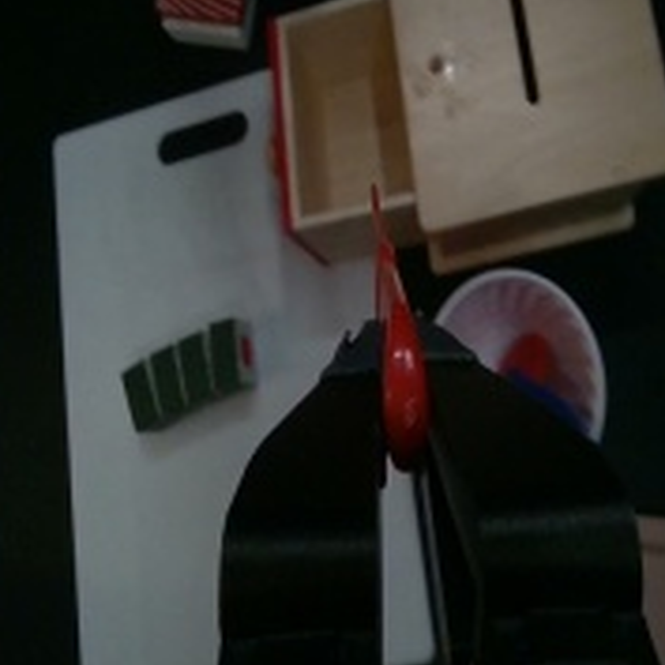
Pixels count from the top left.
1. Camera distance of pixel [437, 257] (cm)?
44.5
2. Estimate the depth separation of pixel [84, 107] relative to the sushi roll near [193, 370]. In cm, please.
9.3
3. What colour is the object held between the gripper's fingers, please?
Red
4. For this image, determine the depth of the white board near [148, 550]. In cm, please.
48.1
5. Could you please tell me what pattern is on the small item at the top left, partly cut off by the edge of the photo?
Red and white stripes
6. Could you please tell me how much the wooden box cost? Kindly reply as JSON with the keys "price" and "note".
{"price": null, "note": "The price of the wooden box can't be told from the photo."}
